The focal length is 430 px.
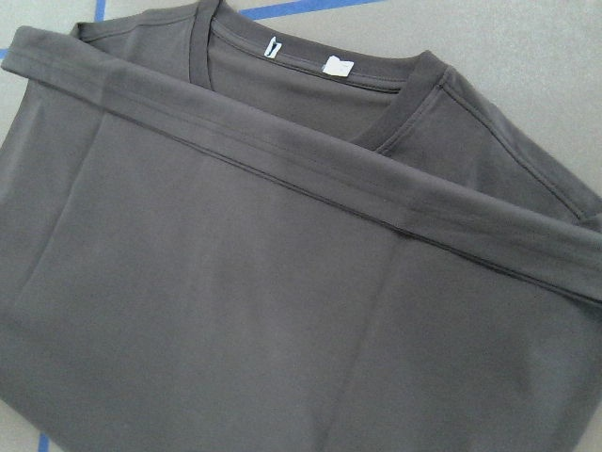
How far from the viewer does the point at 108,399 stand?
31.6 centimetres

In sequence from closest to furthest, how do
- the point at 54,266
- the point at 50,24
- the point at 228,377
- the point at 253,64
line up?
the point at 228,377 < the point at 253,64 < the point at 54,266 < the point at 50,24

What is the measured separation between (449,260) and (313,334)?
0.320 feet

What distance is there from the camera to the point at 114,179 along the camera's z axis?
1.131ft

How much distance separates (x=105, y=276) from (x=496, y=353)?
0.28 metres

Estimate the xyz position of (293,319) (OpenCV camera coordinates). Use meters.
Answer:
(-0.006, 0.063, 0.288)

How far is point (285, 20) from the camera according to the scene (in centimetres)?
32.2

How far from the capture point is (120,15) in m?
0.37

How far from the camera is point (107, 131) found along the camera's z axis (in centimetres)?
35.4

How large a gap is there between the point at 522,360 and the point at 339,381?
0.11m

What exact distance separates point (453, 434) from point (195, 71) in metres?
0.31

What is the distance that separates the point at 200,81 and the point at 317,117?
0.329 feet

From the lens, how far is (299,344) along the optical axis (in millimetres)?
284

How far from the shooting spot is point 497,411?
0.808 ft

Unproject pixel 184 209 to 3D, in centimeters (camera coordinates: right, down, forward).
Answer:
(-8.7, -1.1, 32.1)

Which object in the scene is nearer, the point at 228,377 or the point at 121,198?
the point at 228,377

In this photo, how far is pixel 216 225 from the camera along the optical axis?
0.31 metres

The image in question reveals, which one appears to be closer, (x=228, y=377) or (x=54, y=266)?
(x=228, y=377)

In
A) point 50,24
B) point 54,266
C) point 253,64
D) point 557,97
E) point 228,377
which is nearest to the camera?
point 557,97

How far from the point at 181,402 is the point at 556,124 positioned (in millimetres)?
300

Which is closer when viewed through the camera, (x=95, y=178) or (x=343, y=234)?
(x=343, y=234)

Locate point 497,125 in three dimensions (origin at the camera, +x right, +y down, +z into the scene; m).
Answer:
(0.120, -0.061, 0.268)

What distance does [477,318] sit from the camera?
256 millimetres
